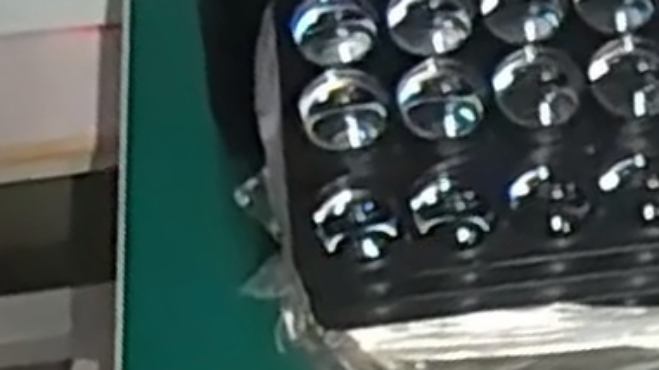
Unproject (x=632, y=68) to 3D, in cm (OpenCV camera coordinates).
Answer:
(7.4, -2.9, 31.3)

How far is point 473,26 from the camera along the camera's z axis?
1.054 ft

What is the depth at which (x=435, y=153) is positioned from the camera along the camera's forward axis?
316mm

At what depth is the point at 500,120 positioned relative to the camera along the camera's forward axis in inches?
12.27

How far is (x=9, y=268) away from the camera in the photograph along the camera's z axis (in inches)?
49.50

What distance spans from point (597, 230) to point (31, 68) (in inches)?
21.81

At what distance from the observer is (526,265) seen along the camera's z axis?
32.0 cm

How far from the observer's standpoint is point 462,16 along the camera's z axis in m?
0.32

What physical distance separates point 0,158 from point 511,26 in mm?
495

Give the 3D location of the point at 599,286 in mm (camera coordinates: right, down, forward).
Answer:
(71, 27, 339)

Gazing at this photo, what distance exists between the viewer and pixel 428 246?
12.28 inches

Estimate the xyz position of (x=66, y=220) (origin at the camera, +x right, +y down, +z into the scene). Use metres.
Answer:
(-0.243, 0.033, 1.251)

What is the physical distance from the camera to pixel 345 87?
0.32 meters

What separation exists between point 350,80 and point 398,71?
0.47 inches

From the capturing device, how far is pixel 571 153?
31.8cm

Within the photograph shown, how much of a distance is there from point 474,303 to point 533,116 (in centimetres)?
5.8

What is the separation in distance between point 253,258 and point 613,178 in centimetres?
16.9
